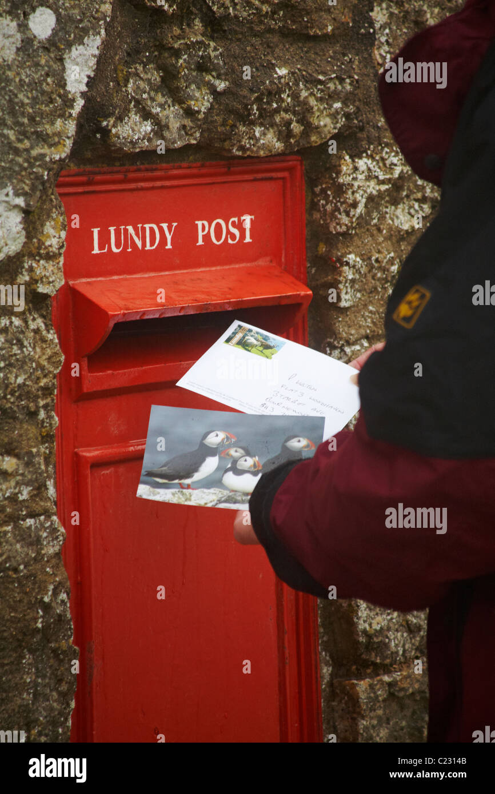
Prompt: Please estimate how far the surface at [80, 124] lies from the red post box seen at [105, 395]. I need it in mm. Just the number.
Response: 249

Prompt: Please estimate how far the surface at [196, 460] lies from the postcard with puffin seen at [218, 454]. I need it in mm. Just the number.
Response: 20

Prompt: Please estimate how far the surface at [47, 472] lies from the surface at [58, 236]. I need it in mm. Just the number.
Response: 215

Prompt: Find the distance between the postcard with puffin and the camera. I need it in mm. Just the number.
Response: 949

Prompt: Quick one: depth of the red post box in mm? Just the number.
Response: 1048

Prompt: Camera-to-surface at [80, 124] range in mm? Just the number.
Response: 990

